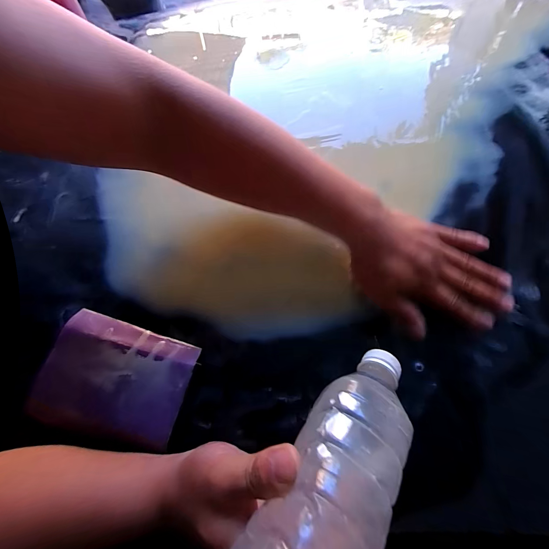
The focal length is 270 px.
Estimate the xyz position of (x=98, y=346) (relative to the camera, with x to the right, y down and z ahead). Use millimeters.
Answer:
(-170, 69, 261)

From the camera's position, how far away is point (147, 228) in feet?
1.060

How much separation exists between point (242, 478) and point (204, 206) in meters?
0.267

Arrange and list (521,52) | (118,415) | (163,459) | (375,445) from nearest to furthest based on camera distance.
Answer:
(375,445), (163,459), (118,415), (521,52)

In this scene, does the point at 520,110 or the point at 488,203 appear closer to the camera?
the point at 488,203

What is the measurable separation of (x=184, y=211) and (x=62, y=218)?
6.06 inches

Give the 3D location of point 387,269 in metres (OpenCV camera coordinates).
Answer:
(0.106, -0.004, 0.255)

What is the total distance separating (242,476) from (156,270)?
221mm

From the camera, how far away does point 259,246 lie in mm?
315

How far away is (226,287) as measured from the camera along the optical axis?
0.303 metres

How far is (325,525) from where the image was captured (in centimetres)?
11.8

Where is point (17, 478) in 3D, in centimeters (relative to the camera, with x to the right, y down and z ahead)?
(-20.2, 16.0, 21.3)

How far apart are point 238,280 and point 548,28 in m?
0.661

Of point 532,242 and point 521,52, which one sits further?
point 521,52

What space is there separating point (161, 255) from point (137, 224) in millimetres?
54

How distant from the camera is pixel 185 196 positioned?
32.6 centimetres

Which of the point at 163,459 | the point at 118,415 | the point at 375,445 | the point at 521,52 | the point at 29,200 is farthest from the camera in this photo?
the point at 521,52

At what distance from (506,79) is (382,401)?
49.5cm

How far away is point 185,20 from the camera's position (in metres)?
0.591

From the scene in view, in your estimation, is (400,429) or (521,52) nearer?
(400,429)

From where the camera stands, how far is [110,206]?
33.2 centimetres

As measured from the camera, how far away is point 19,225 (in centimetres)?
33.1

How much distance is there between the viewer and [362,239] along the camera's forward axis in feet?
0.833
